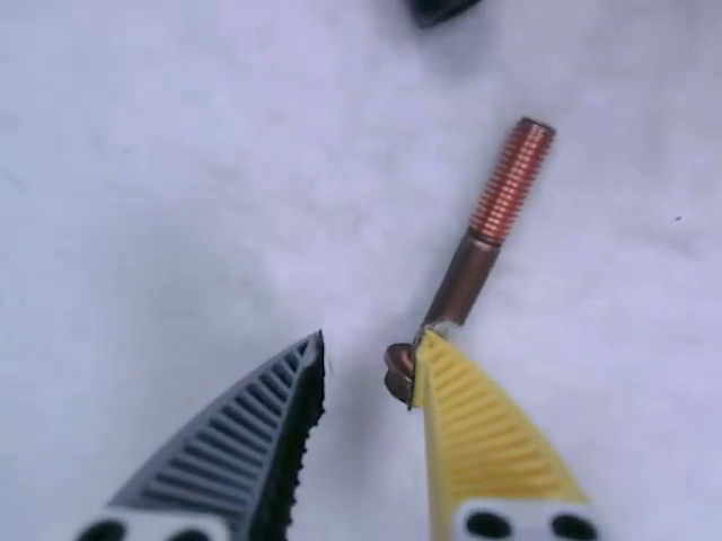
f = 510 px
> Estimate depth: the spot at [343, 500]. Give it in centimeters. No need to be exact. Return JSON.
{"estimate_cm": 16}
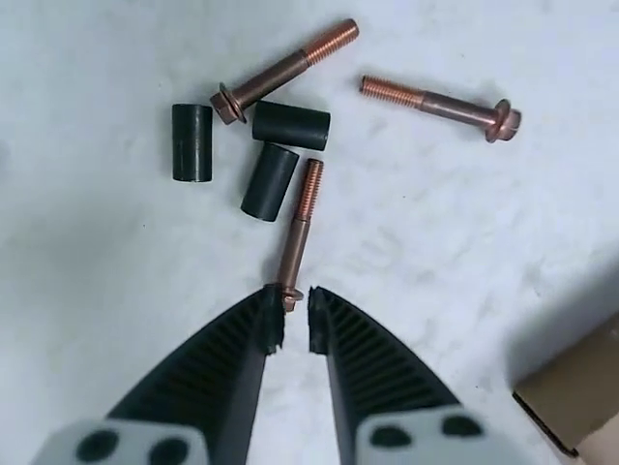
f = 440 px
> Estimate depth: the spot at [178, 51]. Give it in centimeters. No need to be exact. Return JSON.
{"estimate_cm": 19}
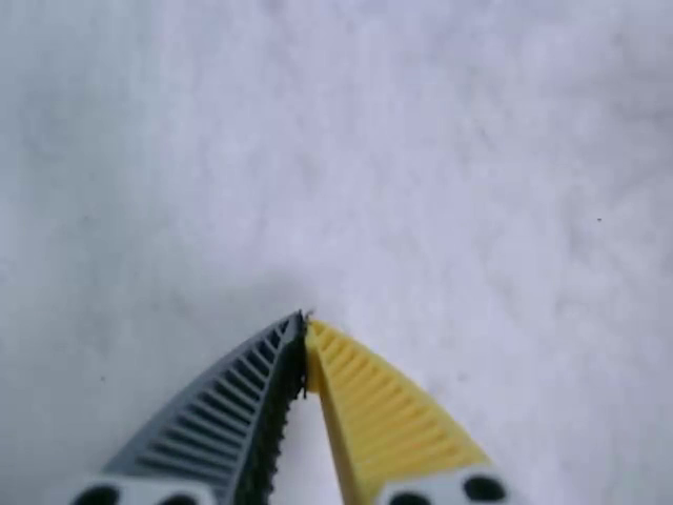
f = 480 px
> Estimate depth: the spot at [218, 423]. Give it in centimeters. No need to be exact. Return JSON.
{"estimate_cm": 9}
